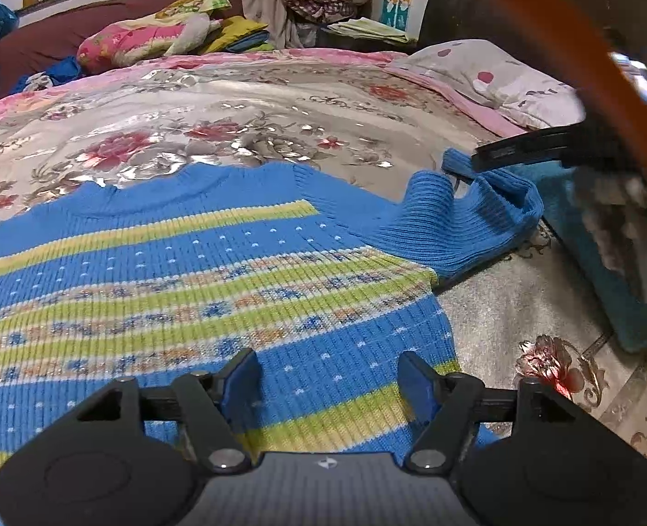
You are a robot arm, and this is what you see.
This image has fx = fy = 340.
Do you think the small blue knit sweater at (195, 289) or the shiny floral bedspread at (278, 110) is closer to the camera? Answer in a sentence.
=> It's the small blue knit sweater.
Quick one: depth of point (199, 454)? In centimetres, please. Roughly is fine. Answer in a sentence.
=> That's 6 cm.
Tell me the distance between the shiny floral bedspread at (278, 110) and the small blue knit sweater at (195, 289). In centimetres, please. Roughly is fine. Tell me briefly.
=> Close to 39 cm.
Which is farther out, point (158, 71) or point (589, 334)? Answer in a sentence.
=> Point (158, 71) is further.
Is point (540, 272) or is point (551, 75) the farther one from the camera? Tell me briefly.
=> point (551, 75)
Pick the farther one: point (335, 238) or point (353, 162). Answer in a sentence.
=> Point (353, 162) is farther.
